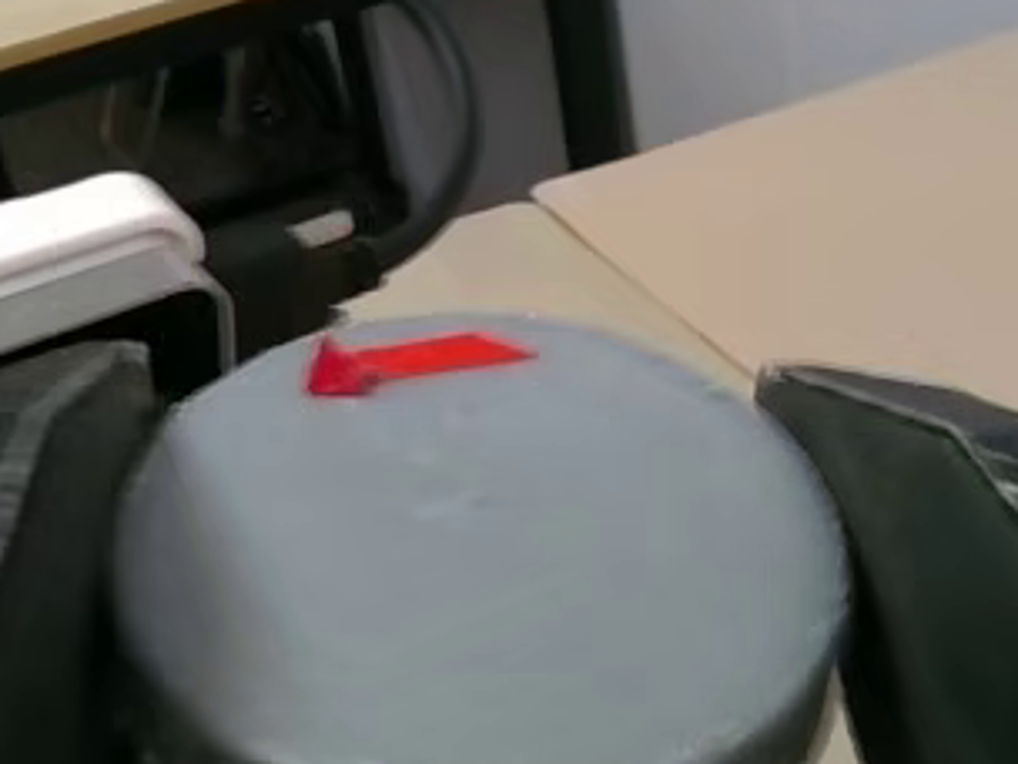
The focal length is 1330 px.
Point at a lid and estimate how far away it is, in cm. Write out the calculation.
Position in the image: (473, 551)
Opposite edges: (125, 621), (842, 621)
Size in pixels = 842 − 125 = 717 px
Physical size ≈ 4.2 cm
Distance = focal length × physical size / size in pixels = 1330 × 4.2 / 717 = 7.8 cm
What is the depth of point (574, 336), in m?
0.104
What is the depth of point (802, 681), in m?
0.073
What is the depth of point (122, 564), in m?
0.083
